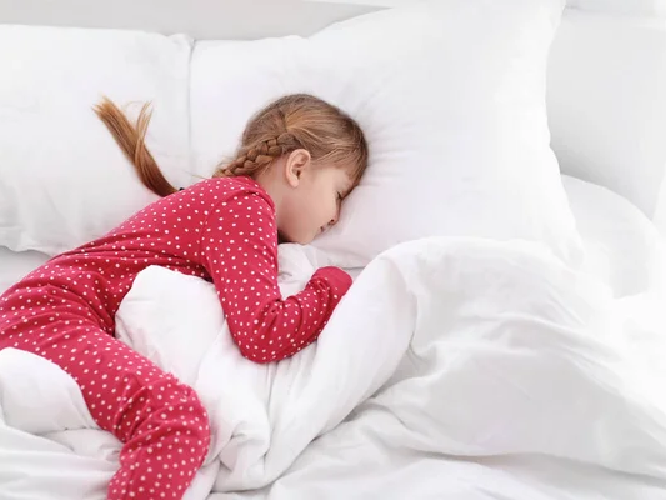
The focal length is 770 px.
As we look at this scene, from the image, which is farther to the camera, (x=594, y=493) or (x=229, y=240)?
(x=229, y=240)

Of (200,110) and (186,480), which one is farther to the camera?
(200,110)

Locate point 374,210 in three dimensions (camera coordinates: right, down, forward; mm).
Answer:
(66, -63, 1240)

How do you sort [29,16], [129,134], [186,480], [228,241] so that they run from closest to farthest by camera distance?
[186,480] → [228,241] → [129,134] → [29,16]

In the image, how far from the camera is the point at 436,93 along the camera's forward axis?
1267 mm

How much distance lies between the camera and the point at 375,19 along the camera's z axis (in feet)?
4.57

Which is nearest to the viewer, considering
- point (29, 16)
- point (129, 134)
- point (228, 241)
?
point (228, 241)

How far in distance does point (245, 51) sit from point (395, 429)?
0.80m

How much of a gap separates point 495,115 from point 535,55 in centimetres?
15

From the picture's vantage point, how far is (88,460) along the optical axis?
2.81 ft

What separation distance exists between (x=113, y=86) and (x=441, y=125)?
56 cm

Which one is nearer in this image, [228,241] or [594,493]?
[594,493]

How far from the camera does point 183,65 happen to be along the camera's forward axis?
1415mm

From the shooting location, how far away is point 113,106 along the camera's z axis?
4.20 feet

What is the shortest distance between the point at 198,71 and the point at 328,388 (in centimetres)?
73

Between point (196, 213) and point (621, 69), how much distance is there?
2.66 ft

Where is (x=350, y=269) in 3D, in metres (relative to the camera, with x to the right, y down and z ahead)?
(0.03, 0.03, 1.27)

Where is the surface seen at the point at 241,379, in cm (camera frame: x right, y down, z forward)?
(-11, 16, 97)

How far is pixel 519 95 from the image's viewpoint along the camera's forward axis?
1.29 meters

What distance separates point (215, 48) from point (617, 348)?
91cm

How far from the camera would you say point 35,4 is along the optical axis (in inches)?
58.9

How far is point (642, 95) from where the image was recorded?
4.57 feet

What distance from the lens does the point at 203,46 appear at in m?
1.47
